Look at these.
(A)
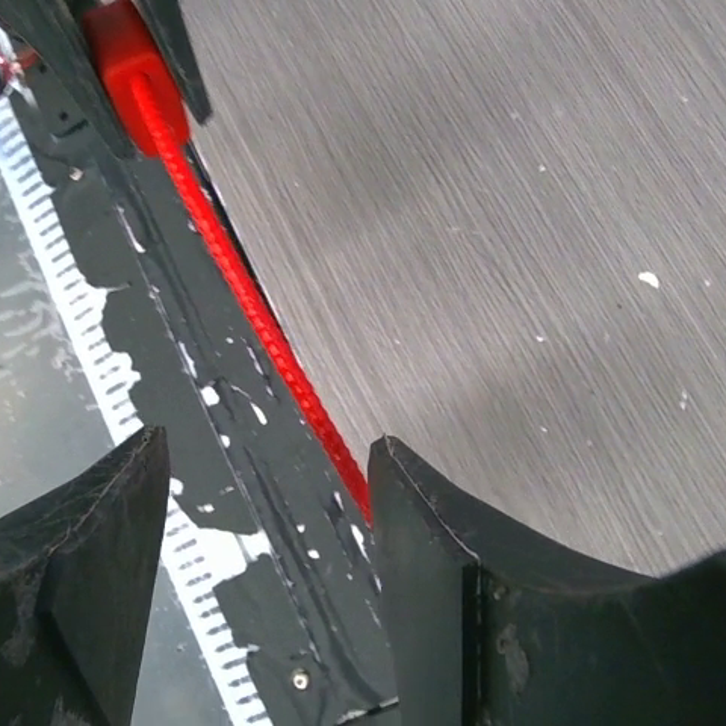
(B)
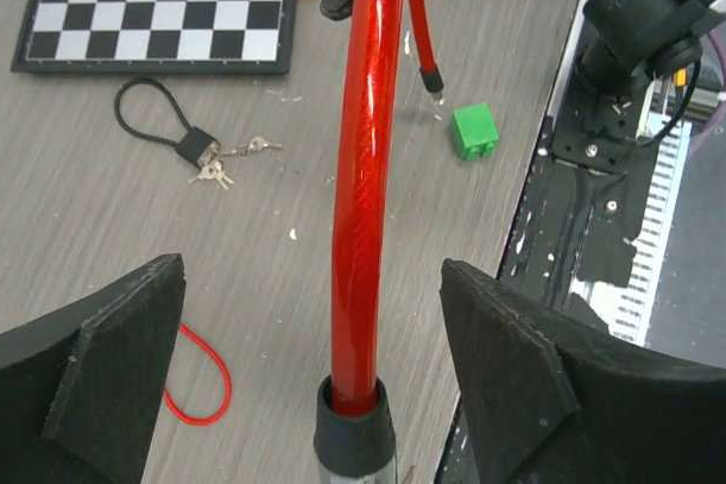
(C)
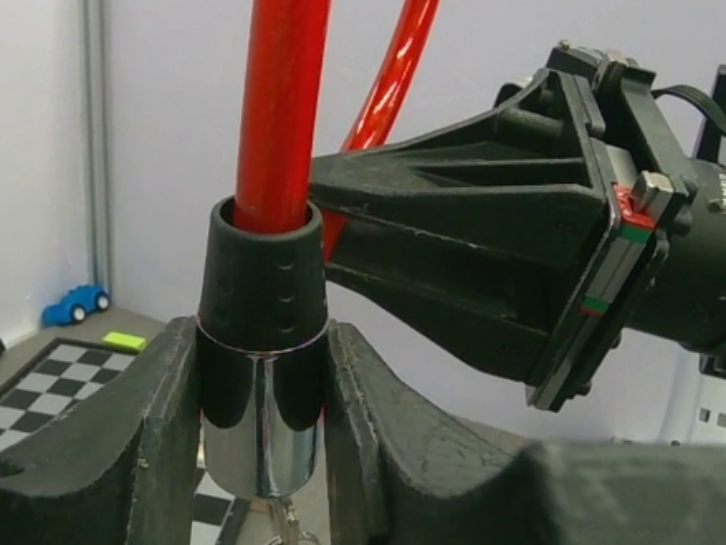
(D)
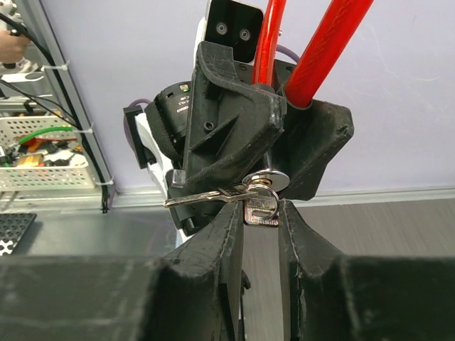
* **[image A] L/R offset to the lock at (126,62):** left: 3.8 cm
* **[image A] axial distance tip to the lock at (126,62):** 9.1 cm
